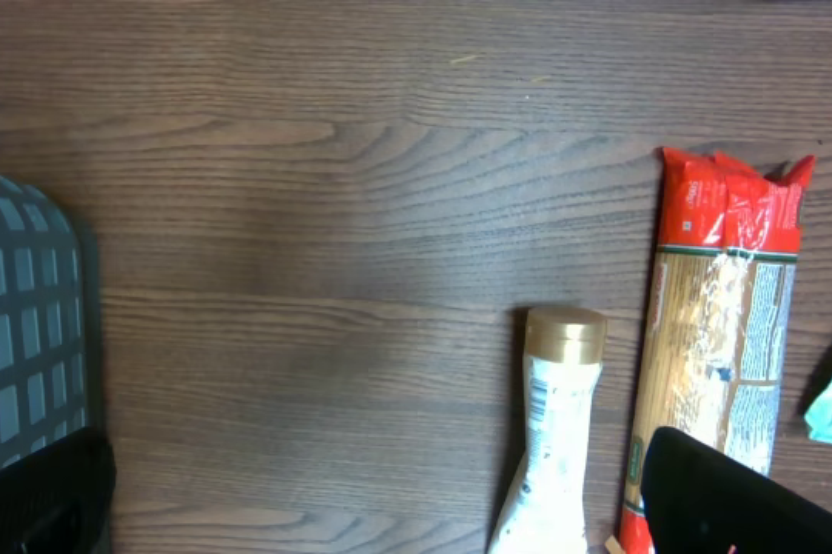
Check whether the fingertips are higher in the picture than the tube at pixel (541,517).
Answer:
Yes.
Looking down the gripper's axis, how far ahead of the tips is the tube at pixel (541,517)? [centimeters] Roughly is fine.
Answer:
Roughly 15 centimeters.
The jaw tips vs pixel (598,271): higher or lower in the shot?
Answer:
Lower.
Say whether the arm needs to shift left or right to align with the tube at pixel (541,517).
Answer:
Right.
